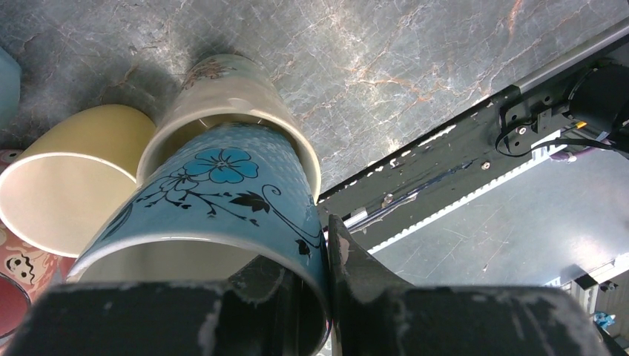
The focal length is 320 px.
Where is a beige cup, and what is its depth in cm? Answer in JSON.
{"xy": [68, 179], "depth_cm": 22.9}
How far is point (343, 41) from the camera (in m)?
0.272
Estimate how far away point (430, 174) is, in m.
0.383
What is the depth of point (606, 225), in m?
0.548
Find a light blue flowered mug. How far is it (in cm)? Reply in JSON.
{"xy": [225, 196], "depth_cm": 9.8}
